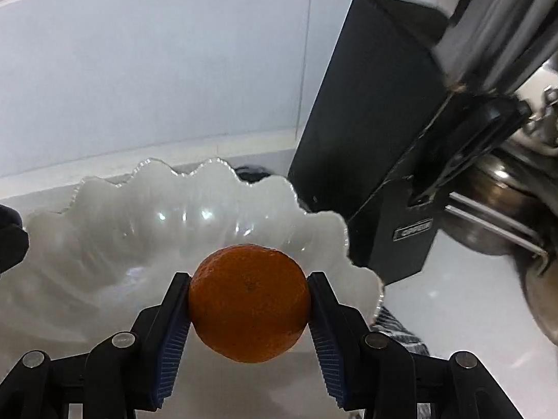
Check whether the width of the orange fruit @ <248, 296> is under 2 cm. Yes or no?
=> No
